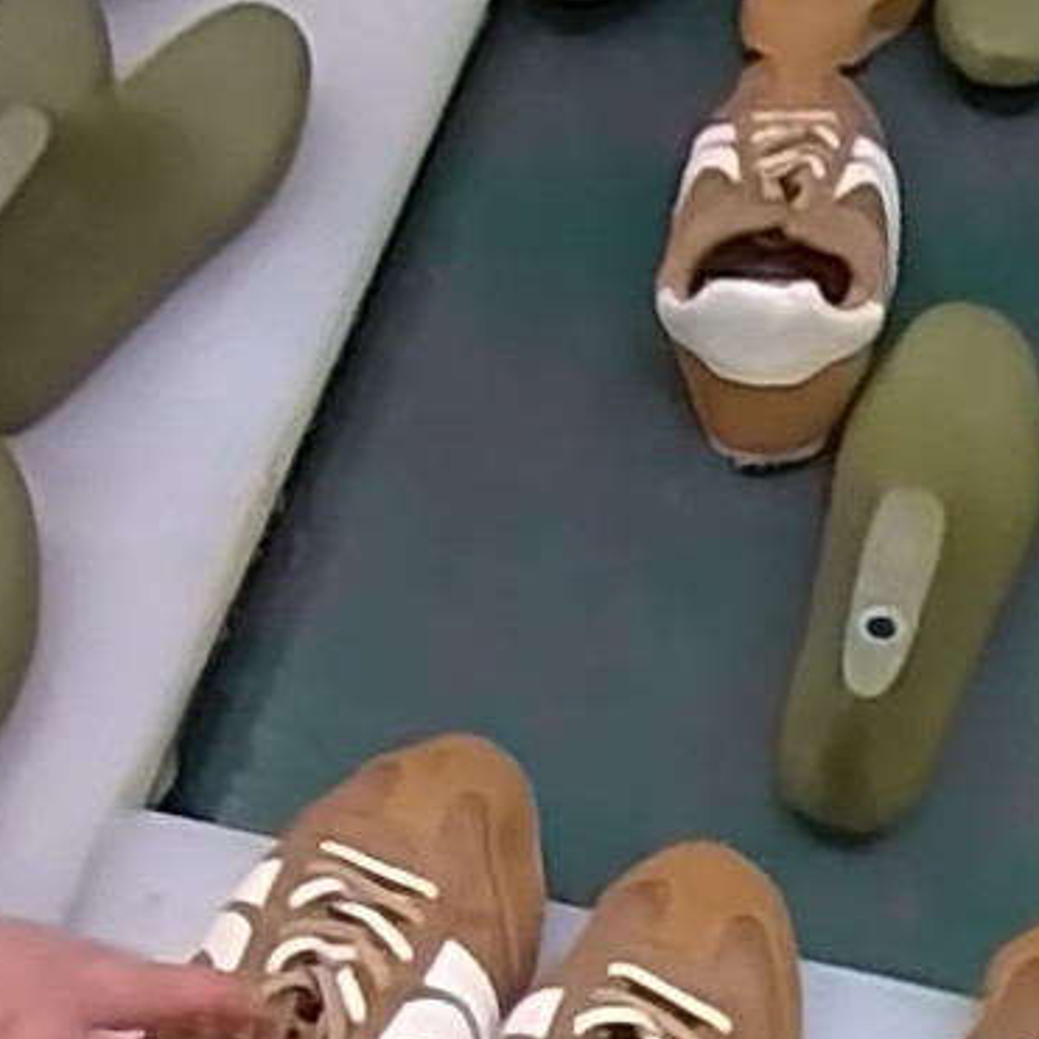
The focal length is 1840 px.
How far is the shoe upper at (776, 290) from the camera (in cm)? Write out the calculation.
Edges: (829, 74), (737, 466)
True size ≈ 18.5 cm
Size in the image = √((829 - 737)² + (466 - 74)²) = 403 px
Distance from the camera = focal length · true size / size in the image = 1840 · 18.5 / 403 = 84.5 cm
